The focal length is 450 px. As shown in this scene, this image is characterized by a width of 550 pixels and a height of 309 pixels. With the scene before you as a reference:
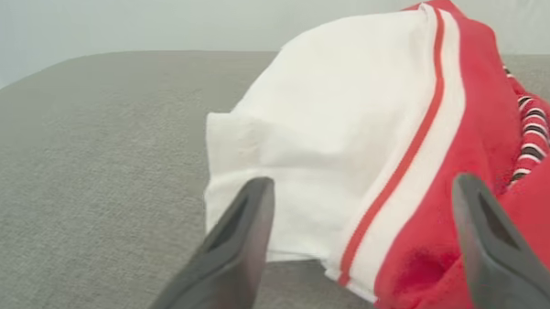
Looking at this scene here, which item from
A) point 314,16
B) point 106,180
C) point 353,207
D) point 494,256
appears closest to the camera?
point 494,256

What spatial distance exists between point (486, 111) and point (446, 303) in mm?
82

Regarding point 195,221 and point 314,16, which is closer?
point 195,221

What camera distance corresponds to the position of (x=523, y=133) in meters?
0.18

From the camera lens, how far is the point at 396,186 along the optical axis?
0.481 ft

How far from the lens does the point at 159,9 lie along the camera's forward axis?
2.484 feet

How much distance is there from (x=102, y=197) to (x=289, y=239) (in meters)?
0.17

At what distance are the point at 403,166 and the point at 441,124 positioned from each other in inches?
0.97

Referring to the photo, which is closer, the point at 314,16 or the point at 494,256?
the point at 494,256

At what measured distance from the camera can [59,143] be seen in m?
0.39

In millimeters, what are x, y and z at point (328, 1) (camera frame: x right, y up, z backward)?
(71, 202, -597)

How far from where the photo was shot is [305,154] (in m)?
0.17

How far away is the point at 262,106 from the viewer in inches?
7.52

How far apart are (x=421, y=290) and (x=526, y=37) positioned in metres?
0.46

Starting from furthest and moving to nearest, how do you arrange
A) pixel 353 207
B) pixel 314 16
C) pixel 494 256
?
1. pixel 314 16
2. pixel 353 207
3. pixel 494 256

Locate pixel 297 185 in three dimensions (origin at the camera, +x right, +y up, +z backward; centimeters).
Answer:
(0.9, -1.1, -16.6)

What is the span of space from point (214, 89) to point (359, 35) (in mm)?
206

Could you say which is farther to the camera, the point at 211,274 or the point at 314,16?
the point at 314,16

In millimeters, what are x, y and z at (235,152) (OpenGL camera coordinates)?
(-14, 1, -178)

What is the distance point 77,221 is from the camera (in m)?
0.28

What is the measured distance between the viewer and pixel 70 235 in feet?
0.91

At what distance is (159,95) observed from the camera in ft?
1.38

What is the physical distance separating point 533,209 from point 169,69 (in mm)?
402
